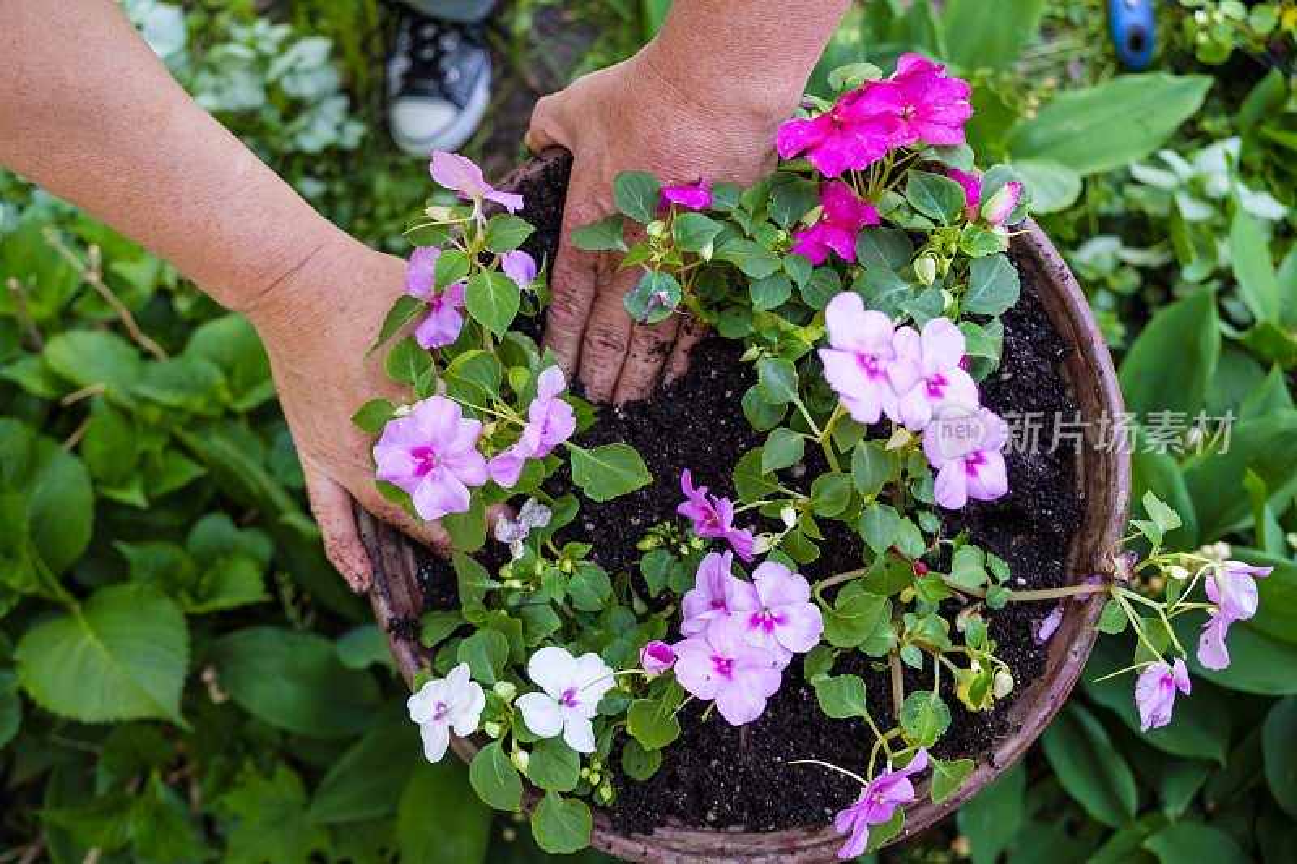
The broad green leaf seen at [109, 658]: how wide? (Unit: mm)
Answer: 105 mm
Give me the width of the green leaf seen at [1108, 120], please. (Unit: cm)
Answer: 5.8 cm
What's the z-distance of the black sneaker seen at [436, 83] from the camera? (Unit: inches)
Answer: 44.4 in
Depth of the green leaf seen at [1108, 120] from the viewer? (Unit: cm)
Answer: 95.4 cm
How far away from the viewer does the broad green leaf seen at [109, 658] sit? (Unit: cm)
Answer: 84.4 cm
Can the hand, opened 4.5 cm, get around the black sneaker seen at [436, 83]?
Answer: no
